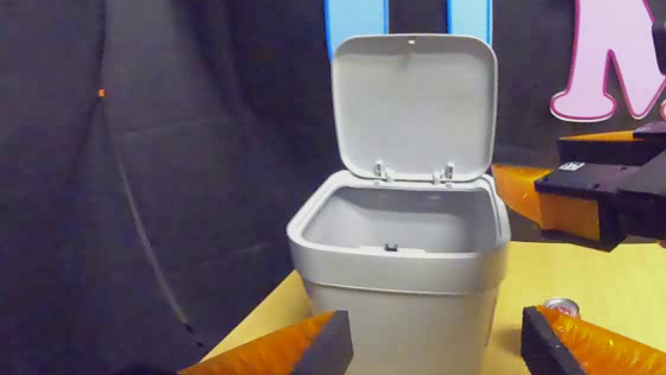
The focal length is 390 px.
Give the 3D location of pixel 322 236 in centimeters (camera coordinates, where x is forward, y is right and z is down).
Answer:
(43.6, -1.3, 6.4)

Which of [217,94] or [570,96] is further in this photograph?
[217,94]

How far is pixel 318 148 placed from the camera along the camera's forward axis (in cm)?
79.2

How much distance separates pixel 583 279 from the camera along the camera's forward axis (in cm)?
58.7

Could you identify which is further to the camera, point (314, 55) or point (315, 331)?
point (314, 55)

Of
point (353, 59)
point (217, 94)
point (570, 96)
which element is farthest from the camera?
point (217, 94)

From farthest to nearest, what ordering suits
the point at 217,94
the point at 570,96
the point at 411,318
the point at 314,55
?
the point at 217,94, the point at 314,55, the point at 570,96, the point at 411,318

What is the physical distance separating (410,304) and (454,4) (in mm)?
522

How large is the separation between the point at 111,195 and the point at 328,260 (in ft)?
2.217

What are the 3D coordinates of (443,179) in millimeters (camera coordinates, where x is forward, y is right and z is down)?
(481, 144, -10)

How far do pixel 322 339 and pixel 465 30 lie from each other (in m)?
0.593

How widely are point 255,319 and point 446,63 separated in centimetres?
54.9

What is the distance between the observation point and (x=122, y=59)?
2.296 ft

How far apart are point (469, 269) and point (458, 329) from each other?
0.306ft

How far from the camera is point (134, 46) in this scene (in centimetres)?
70.4

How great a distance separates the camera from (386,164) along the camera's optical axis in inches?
19.72

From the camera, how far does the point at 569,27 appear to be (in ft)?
1.576

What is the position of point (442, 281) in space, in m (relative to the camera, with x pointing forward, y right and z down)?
(0.305, 0.088, 0.093)

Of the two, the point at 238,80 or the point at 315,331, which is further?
the point at 238,80

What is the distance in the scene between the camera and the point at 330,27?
2.077ft

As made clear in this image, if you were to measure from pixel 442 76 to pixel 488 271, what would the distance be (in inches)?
10.36

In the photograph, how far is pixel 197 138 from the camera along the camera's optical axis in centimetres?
85.8

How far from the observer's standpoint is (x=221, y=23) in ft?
2.362
